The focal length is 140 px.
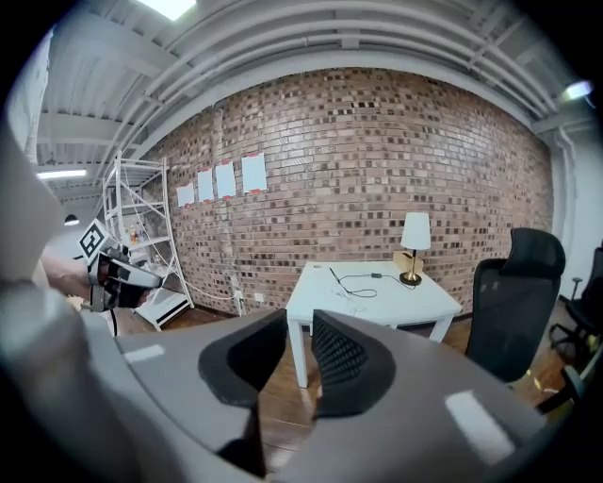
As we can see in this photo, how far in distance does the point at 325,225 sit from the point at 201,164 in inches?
52.09

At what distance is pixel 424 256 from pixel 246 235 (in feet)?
4.850

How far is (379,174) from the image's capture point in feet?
2.853

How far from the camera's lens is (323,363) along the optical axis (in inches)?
3.36

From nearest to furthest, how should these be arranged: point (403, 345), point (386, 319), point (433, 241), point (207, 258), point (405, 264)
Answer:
point (403, 345)
point (386, 319)
point (405, 264)
point (433, 241)
point (207, 258)

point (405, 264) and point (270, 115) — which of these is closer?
point (405, 264)

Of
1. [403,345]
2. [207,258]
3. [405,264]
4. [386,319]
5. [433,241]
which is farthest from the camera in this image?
[207,258]

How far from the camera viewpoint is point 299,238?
3.576 feet

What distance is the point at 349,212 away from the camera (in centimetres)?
97.2

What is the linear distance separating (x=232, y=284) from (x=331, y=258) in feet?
3.376

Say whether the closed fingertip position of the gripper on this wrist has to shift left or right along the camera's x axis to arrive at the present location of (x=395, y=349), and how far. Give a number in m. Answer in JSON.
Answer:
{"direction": "right", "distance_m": 0.050}

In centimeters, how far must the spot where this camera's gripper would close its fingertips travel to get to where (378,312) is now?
56.1

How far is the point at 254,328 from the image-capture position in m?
0.075

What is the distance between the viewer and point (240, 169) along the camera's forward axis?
3.473 feet

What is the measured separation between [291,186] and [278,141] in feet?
1.218

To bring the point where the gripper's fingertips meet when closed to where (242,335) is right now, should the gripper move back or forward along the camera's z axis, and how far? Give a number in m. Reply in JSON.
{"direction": "back", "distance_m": 0.042}

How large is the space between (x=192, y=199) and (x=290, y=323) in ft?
4.827

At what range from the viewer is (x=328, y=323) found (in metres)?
0.087

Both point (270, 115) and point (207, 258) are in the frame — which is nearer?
point (270, 115)

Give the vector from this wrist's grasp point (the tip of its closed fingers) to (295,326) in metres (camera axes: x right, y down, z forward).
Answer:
(-0.025, 0.346, 0.482)

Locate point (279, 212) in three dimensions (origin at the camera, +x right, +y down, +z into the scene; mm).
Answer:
(-177, -207, 1076)

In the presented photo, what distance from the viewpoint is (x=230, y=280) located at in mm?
1333

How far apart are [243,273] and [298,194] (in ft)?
2.870

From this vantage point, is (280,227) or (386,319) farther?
(280,227)

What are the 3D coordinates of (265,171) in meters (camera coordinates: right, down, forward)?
(-0.288, -0.532, 1.025)

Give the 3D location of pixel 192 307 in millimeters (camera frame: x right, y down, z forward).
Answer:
(-1518, 936, 1568)

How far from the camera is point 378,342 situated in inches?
2.24
